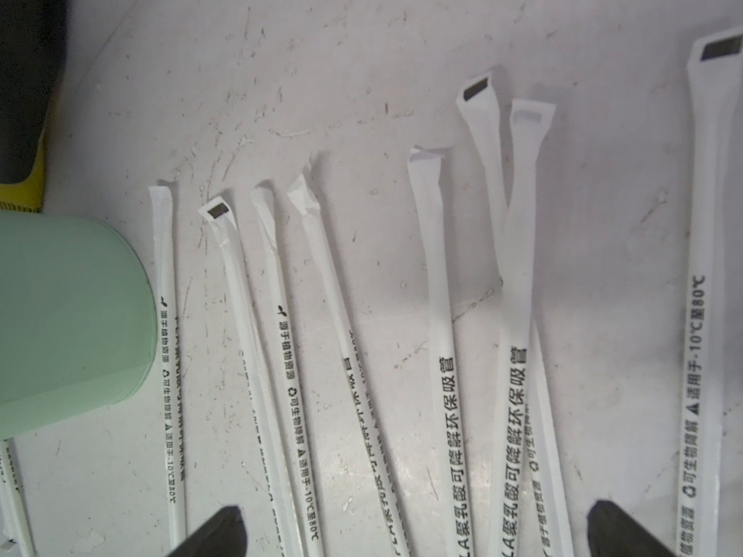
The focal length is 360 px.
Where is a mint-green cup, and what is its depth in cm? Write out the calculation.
Position in the image: (28, 311)
Edge pixels: (28, 213), (28, 429)
Apparent size = 429 - 213 = 216 px
Actual size ~ 9.5 cm
Depth = focal length * actual size / apparent size = 360 * 9.5 / 216 = 15.8 cm
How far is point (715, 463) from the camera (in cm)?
13.0
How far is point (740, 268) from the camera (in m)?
0.122
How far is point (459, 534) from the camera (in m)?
0.161
